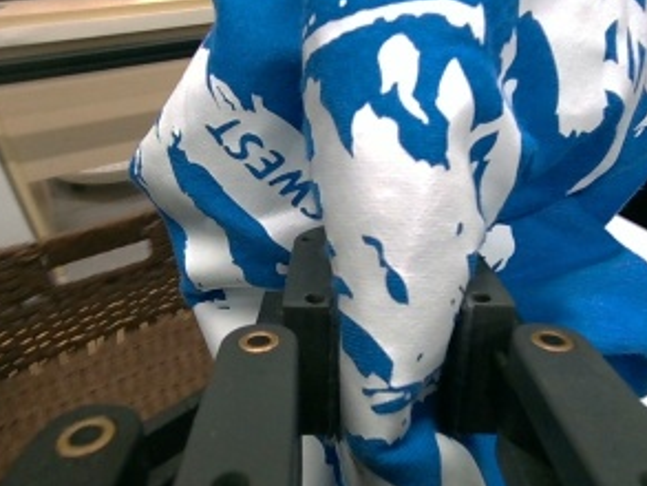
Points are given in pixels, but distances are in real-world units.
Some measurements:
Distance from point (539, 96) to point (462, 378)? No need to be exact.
~2 inches
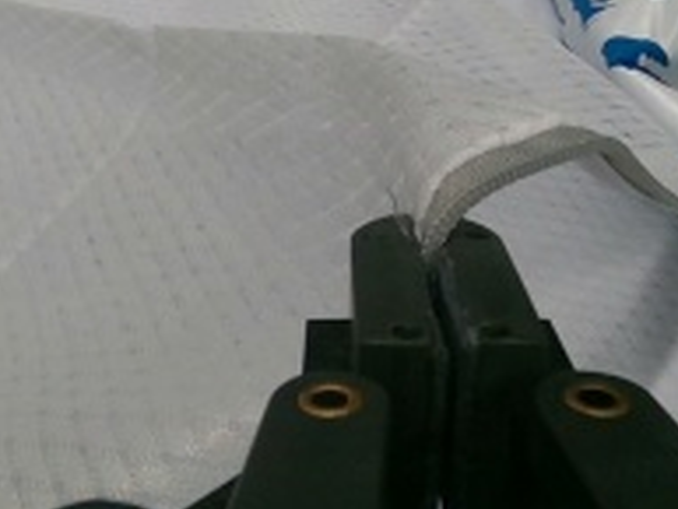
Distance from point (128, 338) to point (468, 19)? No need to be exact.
~7 inches
